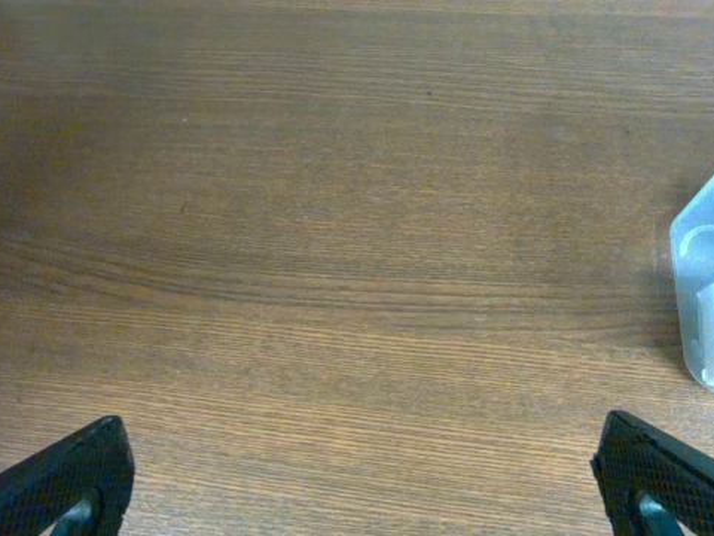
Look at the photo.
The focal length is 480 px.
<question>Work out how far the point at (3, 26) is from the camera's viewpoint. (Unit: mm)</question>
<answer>Its depth is about 458 millimeters.</answer>
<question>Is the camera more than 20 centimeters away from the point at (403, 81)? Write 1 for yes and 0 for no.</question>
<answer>1</answer>
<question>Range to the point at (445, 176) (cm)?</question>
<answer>The point at (445, 176) sits about 34.1 centimeters away.</answer>
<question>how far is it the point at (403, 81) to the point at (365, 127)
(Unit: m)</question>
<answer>Close to 0.055 meters.</answer>
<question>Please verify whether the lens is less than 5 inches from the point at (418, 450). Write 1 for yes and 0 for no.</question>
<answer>0</answer>
